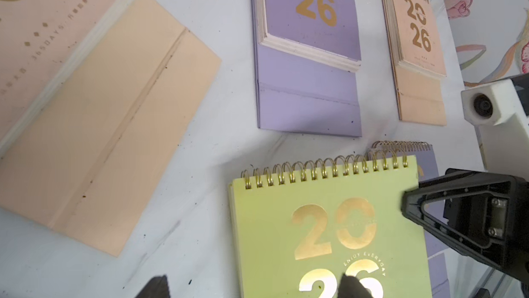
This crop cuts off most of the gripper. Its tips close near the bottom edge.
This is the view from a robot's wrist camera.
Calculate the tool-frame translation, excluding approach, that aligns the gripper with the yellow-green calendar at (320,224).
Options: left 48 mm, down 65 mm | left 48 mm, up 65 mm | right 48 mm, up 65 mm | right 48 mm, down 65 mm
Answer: right 48 mm, down 65 mm
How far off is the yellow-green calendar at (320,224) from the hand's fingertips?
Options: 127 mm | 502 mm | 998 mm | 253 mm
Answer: 127 mm
